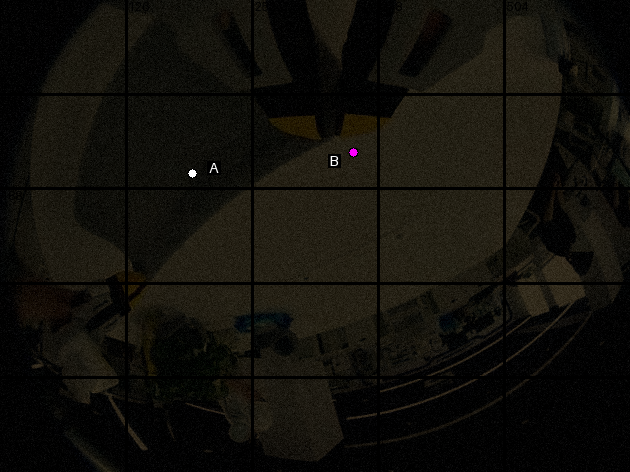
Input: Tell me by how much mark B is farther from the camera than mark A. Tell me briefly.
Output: Something like 44 mm.
